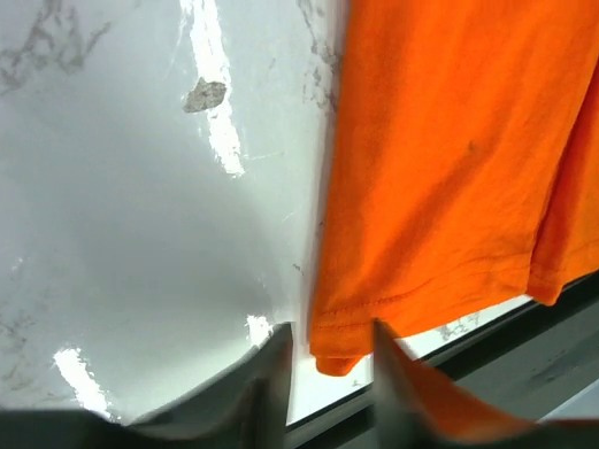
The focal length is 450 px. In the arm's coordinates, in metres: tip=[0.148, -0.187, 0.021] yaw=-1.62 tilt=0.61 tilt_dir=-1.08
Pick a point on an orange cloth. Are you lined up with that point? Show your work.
Orange cloth: at (513, 131)
Going straight down, the gripper lands at: (310, 313)
Offset right in the image ≈ 0.086 m
Offset up in the image ≈ 0.051 m
Image right, in the arm's axes = (cos(yaw), sin(yaw)) = (cos(-1.62), sin(-1.62)) = (-0.049, -0.999)
Image up, in the arm's axes = (-sin(yaw), cos(yaw)) = (0.999, -0.049)
Move = offset right × image right + offset up × image up = 0.086 × (-0.049, -0.999) + 0.051 × (0.999, -0.049) = (0.047, -0.088) m
Target = tip + move = (0.148, -0.187) + (0.047, -0.088) = (0.195, -0.275) m
Distance to move = √(0.047² + (-0.088)²) = 0.100 m
Lined up (within 0.02 m)? 0.100 ≥ 0.02, so no
